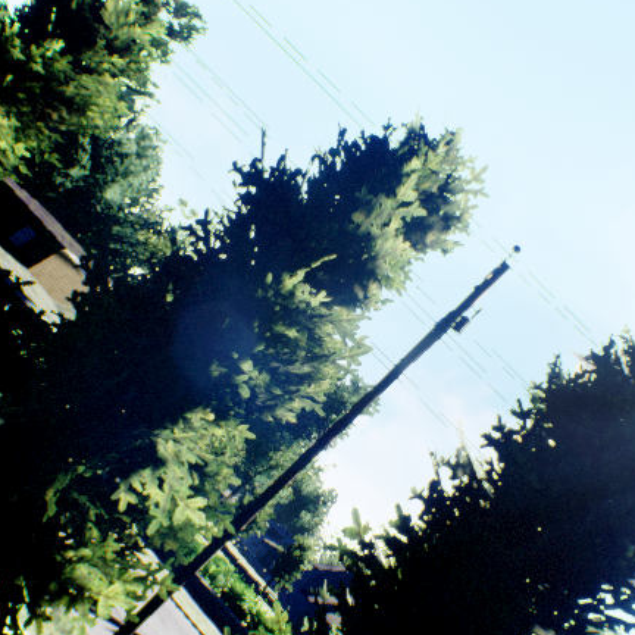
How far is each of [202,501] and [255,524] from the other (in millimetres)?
48690

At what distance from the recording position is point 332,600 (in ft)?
172

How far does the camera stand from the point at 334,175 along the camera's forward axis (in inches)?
314

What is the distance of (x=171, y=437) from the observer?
546 centimetres

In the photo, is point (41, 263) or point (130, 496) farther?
point (41, 263)

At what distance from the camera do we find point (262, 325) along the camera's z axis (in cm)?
607

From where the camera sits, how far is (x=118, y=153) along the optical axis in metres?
60.9

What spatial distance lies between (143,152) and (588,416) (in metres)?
71.9

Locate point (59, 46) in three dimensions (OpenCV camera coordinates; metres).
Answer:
(-3.96, -4.14, 7.83)

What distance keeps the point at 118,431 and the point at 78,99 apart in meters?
5.72

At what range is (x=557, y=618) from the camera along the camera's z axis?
211 inches

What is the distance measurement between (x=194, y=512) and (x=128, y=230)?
58.8 meters

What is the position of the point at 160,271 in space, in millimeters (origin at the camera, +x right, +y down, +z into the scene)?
(-1927, -551, 5987)

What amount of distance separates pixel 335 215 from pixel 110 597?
20.6 ft

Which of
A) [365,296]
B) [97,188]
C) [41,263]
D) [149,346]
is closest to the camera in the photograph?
[149,346]

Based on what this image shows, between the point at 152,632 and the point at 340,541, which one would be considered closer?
the point at 340,541

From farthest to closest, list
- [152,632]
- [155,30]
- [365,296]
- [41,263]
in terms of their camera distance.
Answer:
[41,263]
[152,632]
[155,30]
[365,296]

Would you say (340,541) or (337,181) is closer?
(340,541)

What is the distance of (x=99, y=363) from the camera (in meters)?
5.43

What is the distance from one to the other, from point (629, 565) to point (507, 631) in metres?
1.90

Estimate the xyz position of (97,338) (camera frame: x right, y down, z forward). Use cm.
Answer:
(-242, 25, 532)

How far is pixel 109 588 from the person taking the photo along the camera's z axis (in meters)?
4.81

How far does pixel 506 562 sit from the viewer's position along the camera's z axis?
5.49 meters
